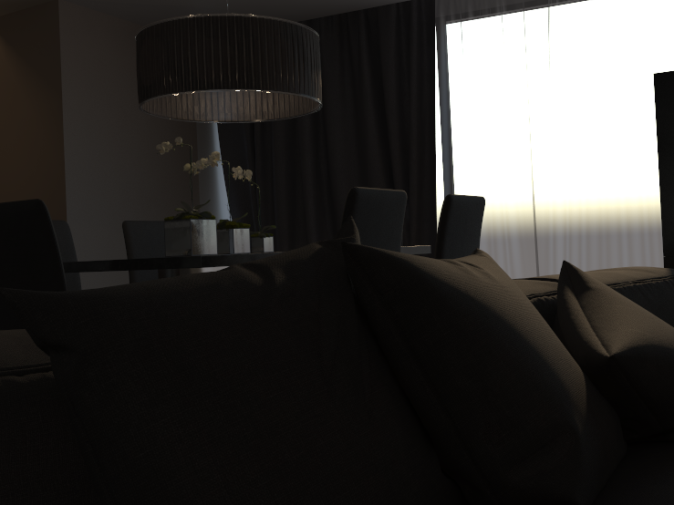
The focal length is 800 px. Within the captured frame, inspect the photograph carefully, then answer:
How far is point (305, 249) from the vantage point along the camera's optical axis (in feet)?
3.31

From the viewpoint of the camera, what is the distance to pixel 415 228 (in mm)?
5922

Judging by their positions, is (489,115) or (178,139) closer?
(178,139)

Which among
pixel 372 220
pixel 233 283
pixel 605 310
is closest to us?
pixel 233 283

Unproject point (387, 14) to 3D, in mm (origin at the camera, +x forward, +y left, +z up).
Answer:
(5930, -375, 1781)

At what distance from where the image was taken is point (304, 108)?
3.71 meters

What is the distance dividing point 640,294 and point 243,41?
203cm

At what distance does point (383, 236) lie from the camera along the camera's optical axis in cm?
282

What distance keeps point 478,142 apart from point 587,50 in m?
1.01

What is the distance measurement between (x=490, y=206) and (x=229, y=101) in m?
2.85

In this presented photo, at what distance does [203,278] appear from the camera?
873 mm

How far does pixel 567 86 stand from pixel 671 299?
3.94 m

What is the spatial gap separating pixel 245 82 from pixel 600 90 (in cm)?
311

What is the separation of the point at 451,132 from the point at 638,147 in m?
1.37

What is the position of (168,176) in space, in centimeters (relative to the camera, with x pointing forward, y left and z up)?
(626, 129, 59)

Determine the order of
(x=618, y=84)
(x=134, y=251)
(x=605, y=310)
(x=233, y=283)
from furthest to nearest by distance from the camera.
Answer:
(x=618, y=84), (x=134, y=251), (x=605, y=310), (x=233, y=283)

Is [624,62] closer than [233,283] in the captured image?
No

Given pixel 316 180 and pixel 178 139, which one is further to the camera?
pixel 316 180

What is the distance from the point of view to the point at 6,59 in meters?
5.73

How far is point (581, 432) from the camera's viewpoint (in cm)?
95

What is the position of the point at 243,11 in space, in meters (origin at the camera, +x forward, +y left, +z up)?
(5.78, 0.66, 1.73)

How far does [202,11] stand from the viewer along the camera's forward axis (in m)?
5.76

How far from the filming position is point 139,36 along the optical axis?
11.2ft
